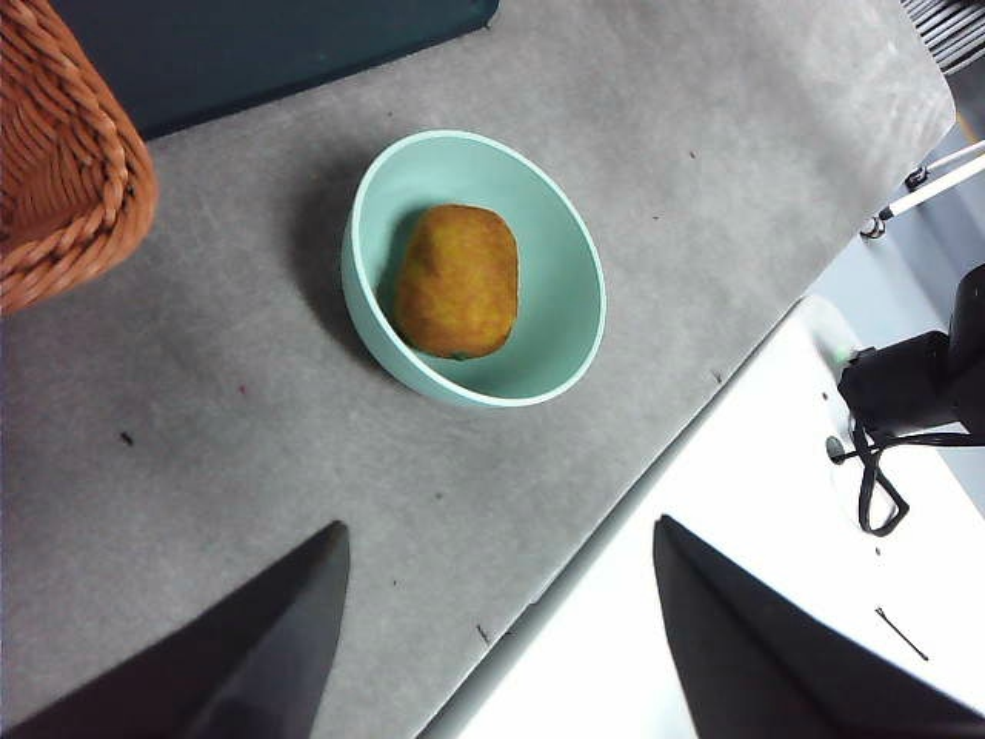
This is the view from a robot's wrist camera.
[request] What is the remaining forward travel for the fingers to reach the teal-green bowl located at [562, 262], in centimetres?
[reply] 22.6 cm
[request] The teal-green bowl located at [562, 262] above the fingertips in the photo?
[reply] yes
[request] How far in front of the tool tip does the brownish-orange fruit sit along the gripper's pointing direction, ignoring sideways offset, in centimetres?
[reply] 18.0 cm
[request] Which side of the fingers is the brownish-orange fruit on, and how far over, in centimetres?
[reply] 2.0 cm left
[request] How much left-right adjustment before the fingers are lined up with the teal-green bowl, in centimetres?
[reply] 2.7 cm right
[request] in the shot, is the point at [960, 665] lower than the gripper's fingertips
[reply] yes
